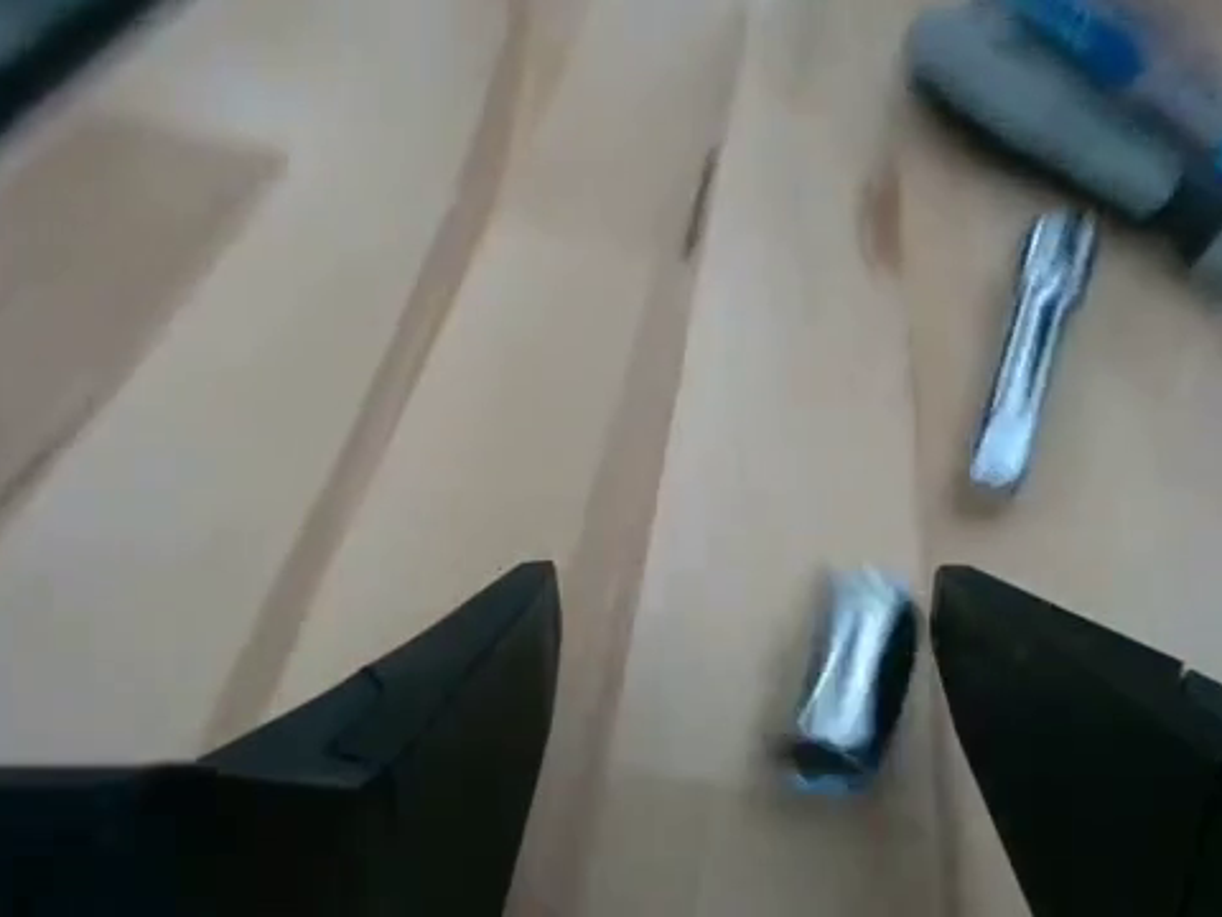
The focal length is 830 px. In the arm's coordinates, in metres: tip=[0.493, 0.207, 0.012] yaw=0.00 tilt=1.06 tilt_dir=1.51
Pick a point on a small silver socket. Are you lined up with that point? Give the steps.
Small silver socket: at (849, 668)
Spot straight below the gripper: (739, 646)
Gap right in the image: about 0.013 m
Gap up in the image: about -0.007 m
Image right, in the arm's axes = (cos(yaw), sin(yaw)) = (cos(0.00), sin(0.00)) = (1.000, 0.000)
Image up, in the arm's axes = (-sin(yaw), cos(yaw)) = (0.000, 1.000)
Move = gap right * image right + gap up * image up = 0.013 * (1.000, 0.000) + (-0.007) * (0.000, 1.000) = (0.013, -0.007) m
New position = tip + move = (0.493, 0.207) + (0.013, -0.007) = (0.506, 0.200) m
Distance to move = sqrt(0.013^2 + (-0.007)^2) = 0.015 m
Lined up (within 0.02 m)? 0.015 < 0.02, so yes
